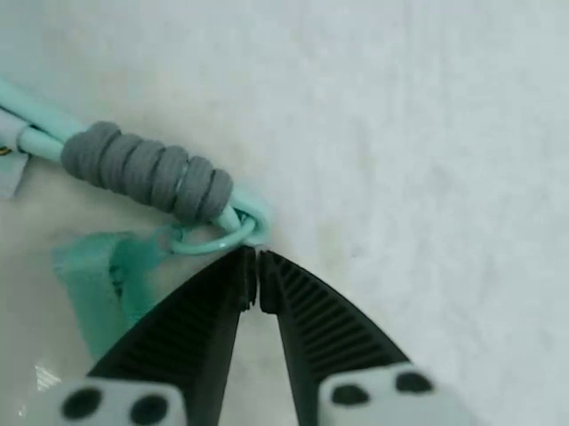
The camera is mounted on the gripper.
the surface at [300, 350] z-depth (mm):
95
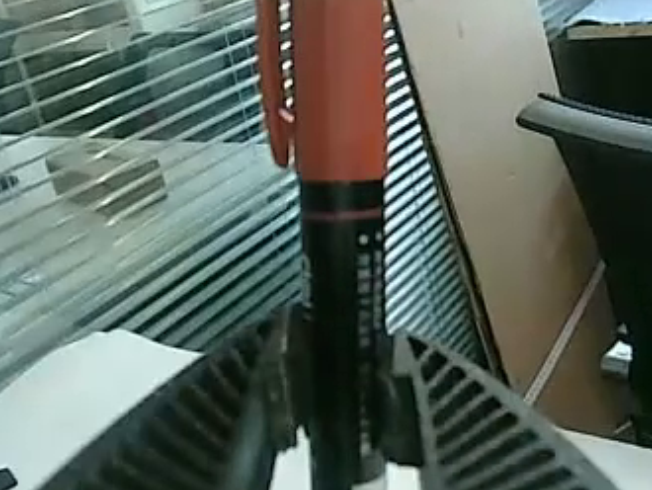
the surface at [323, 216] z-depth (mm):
119
